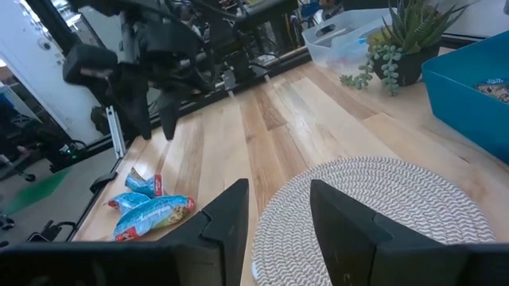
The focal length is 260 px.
hand move to the round woven disc: 5.1 inches right, 2.8 inches down, 4.6 inches forward
